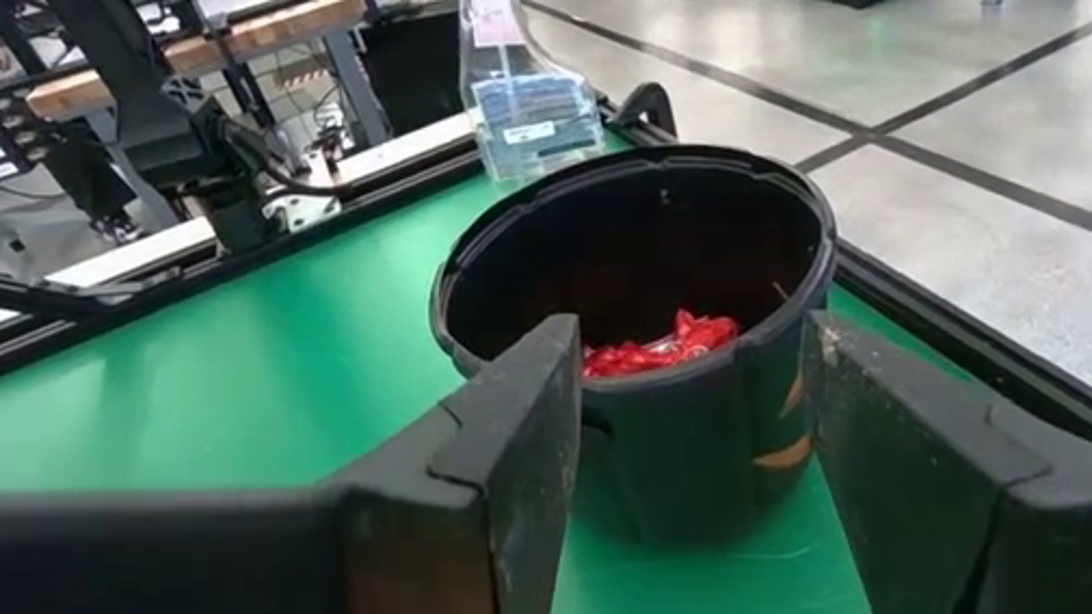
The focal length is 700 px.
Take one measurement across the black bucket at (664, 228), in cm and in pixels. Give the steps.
Physical size ≈ 18.9 cm
Edges: (600, 524), (651, 149)
Size in pixels = √((651 − 600)² + (524 − 149)²) = 378 px
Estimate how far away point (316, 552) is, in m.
0.035
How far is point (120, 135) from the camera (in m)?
0.554
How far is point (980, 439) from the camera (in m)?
0.065
